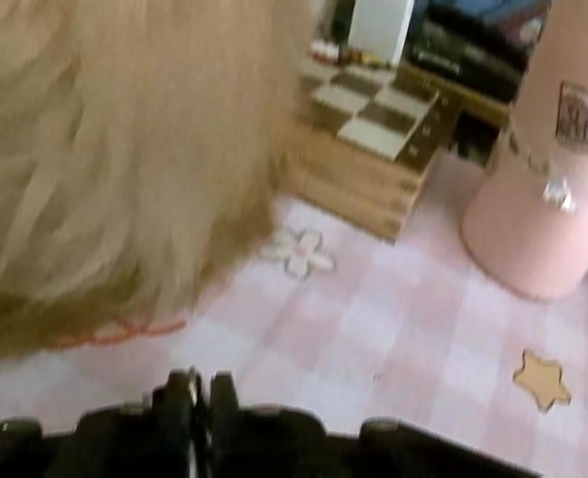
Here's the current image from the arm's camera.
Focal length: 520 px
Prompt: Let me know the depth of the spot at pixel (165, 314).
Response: The spot at pixel (165, 314) sits about 216mm away.

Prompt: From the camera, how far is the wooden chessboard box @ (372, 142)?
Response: Depth: 279mm.

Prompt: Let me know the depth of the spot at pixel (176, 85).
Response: 165mm.

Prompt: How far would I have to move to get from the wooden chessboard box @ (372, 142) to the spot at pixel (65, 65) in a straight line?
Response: The distance is about 177mm.

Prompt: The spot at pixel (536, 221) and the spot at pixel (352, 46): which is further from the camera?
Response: The spot at pixel (352, 46) is more distant.

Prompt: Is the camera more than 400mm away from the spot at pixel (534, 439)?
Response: no

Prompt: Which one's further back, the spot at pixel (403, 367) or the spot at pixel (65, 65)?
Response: The farther one is the spot at pixel (403, 367).

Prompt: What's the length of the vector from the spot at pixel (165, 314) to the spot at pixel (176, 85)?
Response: About 98mm.

